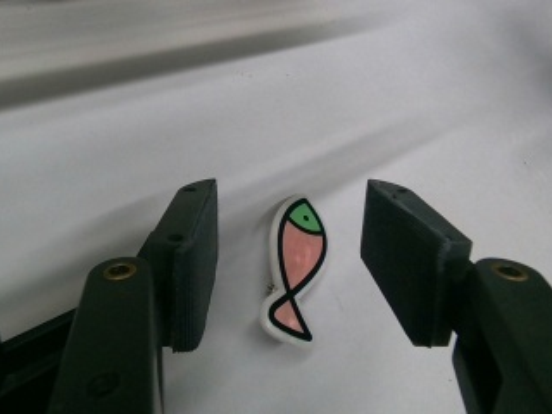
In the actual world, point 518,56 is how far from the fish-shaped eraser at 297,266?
~10.0 inches
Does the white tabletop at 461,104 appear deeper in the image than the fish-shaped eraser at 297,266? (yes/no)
Yes.
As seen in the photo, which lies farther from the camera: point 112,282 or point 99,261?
Point 99,261.
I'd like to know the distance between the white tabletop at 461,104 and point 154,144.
Roughly 6.9 inches.
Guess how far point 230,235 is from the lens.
I'd say 5.1 inches.
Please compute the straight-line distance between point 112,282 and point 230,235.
I'd say 2.5 inches.
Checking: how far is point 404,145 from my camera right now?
That's 7.2 inches.
